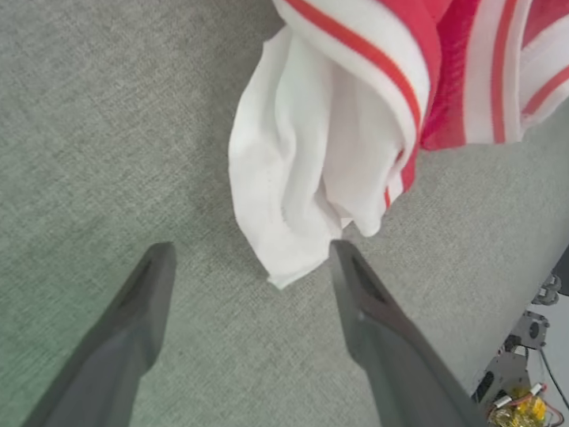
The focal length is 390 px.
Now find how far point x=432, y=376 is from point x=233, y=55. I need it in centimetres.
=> That's roughly 12.2cm.
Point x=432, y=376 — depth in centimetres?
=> About 6.7cm.
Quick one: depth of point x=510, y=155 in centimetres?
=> I'd estimate 23.5cm.
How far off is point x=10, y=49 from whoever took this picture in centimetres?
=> Close to 11.0cm.
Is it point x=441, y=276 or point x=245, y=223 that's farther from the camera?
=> Point x=441, y=276 sits farther back.
